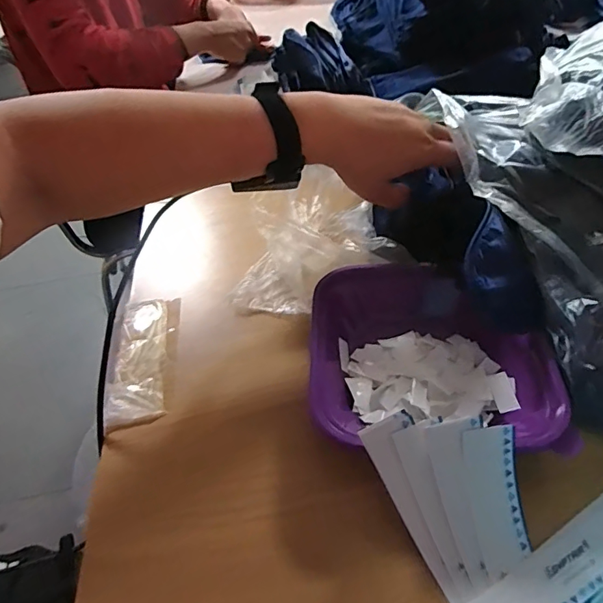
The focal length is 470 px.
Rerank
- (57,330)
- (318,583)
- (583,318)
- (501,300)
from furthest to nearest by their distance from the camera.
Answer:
(57,330), (501,300), (583,318), (318,583)

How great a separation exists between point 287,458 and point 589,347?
0.771ft

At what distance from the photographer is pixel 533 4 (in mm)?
633

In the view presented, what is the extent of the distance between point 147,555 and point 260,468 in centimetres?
9.5

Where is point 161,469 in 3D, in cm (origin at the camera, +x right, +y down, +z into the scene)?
(-10.8, 12.9, 36.4)

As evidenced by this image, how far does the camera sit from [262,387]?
0.40 m

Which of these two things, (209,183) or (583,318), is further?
(209,183)

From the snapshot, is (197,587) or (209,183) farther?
(209,183)

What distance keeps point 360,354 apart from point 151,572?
0.23 metres

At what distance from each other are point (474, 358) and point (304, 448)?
0.17 meters

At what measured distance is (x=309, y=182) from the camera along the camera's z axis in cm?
56.4

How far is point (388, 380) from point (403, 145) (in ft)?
0.70

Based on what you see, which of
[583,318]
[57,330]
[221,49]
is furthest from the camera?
[57,330]

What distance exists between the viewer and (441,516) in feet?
1.00

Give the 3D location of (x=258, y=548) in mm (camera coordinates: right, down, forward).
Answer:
(-29, 166, 317)

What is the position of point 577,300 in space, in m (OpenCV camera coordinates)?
(0.206, -0.001, 0.352)

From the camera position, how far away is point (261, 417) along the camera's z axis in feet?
1.26

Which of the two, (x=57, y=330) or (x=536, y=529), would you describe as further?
(x=57, y=330)

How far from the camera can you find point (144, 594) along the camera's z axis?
0.993 ft

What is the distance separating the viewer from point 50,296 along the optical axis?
158.1 centimetres

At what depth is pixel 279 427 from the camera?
377 millimetres

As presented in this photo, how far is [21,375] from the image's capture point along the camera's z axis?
141.9 centimetres

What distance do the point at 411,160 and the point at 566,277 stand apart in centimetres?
17.2
